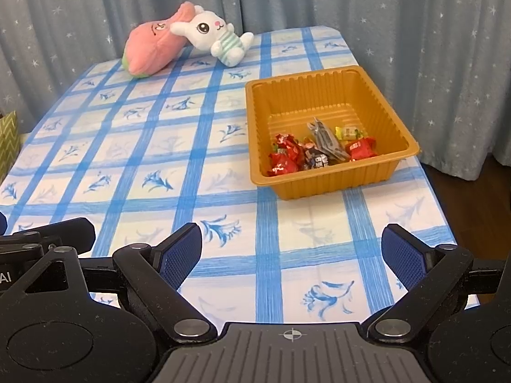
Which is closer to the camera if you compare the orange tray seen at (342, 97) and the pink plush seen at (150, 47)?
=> The orange tray
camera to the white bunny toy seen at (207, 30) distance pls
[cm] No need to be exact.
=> 75 cm
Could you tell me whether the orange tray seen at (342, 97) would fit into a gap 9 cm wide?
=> No
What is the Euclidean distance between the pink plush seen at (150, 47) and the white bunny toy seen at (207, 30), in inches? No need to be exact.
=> 6 in
